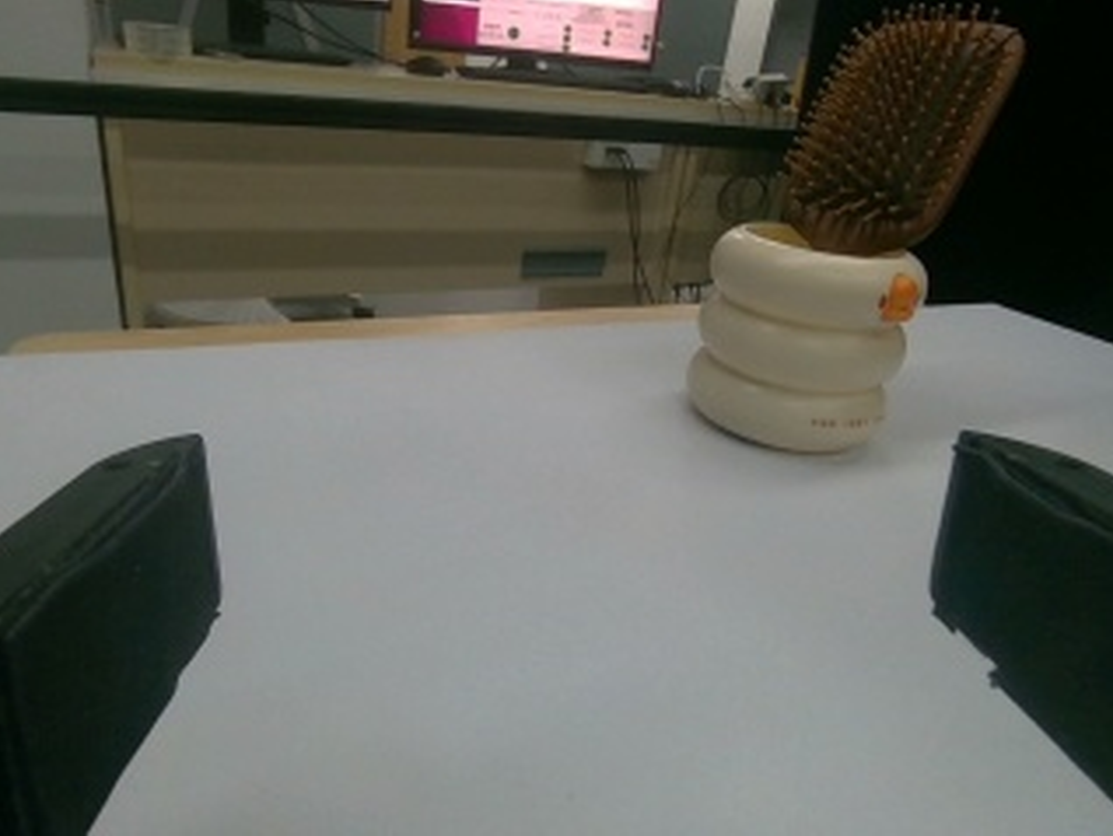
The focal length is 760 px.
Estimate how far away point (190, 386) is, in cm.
39.3
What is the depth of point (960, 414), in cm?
45.0
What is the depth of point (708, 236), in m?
1.819
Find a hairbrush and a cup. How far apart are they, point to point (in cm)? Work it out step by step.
Hairbrush: at (901, 131), depth ≈ 36.6 cm
Cup: at (806, 341), depth ≈ 35.9 cm
Gap across the image ≈ 11.4 cm
Depth gap = 36.6 − 35.9 = 0.7 cm
Distance = √(gap across the image² + depth gap²) = √(11.4² + 0.7²) = 11.4 cm
